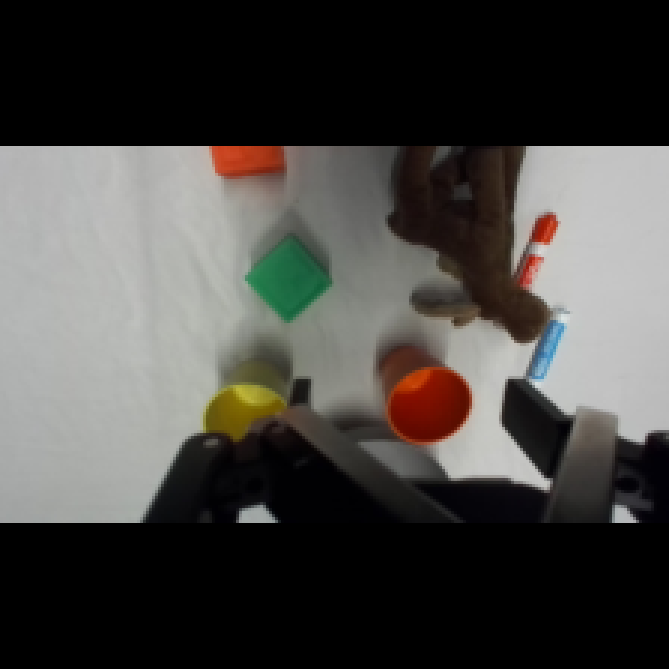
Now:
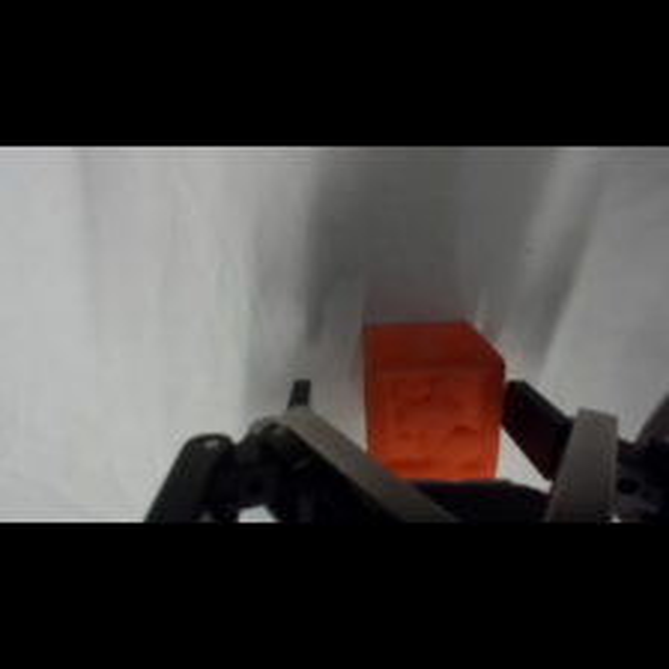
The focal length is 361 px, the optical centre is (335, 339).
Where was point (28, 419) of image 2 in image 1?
[2, 209]
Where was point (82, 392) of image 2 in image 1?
[38, 182]
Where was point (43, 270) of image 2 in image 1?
out of view
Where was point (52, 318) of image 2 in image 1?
out of view
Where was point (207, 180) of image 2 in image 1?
out of view
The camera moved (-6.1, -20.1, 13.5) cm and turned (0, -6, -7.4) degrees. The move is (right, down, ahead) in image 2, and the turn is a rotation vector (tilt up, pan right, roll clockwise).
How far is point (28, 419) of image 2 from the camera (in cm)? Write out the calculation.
Same point in image 1: (2, 209)
Lens distortion: small
Corrected for the turn = (2, 209) rotated by (0, 6, 7.4) degrees = (83, 183)
Shift in y = 183 − 419 = -236 px
Pixels from centre = 183 − 339 = -156 px
Depth = (focal length × move down − pixels from centre × move ahead) / shift = (361 × (-20.1) − (-156) × 13.5) / (-236) = (-7256.1 − (-2106)) / (-236) = -5150.1 / (-236) = 21.8 cm
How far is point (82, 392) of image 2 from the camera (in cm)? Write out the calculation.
Same point in image 1: (38, 182)
Lens distortion: small
Corrected for the turn = (38, 182) rotated by (0, 6, 7.4) degrees = (117, 161)
Shift in y = 161 − 392 = -231 px
Pixels from centre = 161 − 339 = -178 px
Depth = (focal length × move down − pixels from centre × move ahead) / shift = (361 × (-20.1) − (-178) × 13.5) / (-231) = (-7256.1 − (-2403)) / (-231) = -4853.1 / (-231) = 21.0 cm
